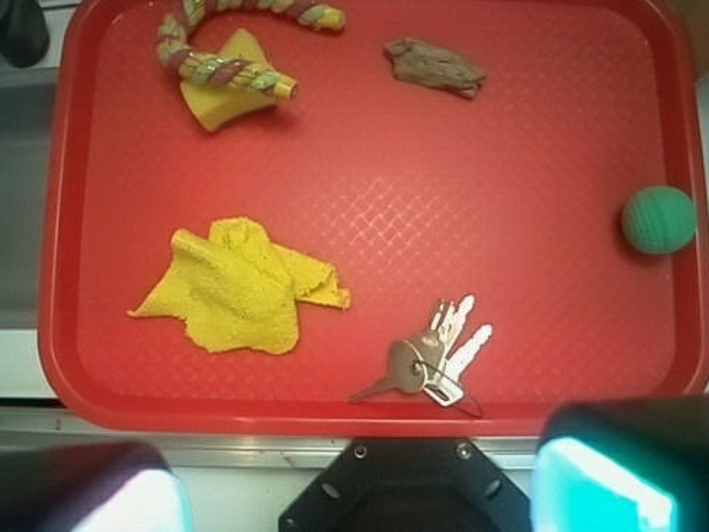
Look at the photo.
> does the surface at x=692, y=384 exceed 60 centimetres in distance from the camera
No.
> At which pixel can you see the tray, and how far away, in centimetres?
x=533, y=124, 30 centimetres
> Measure the surface at x=690, y=167 to the surface at x=416, y=208, straight line. Roughly is fine.
About 17 centimetres.
> Where in the image do you see the silver keys, and how far from the camera (in centimetres)?
x=432, y=361, 28 centimetres
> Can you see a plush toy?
No.
